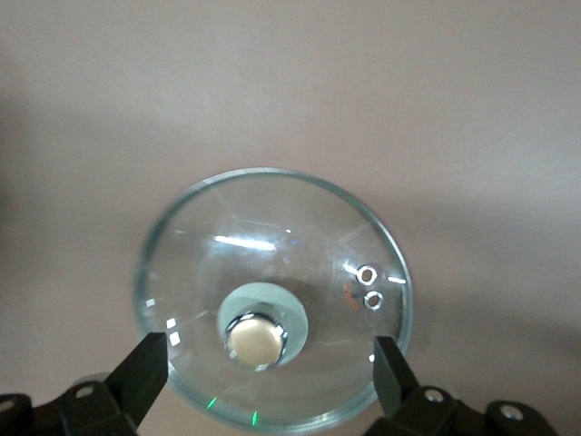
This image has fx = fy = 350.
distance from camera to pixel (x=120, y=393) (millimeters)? 113
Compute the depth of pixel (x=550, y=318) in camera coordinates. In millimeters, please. 285
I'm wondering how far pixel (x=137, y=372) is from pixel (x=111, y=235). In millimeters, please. 217
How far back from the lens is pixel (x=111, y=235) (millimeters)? 307
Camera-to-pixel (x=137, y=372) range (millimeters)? 122
